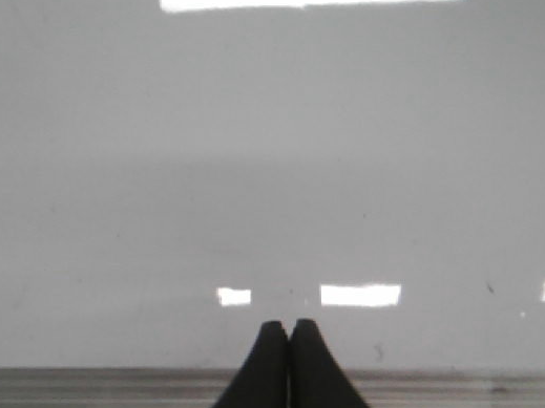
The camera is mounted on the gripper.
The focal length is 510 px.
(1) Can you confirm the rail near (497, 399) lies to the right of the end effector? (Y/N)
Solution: Y.
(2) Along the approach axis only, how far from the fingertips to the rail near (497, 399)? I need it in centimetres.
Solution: 3.1
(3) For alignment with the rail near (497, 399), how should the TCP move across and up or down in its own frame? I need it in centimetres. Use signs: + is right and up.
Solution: [6.3, -3.8]
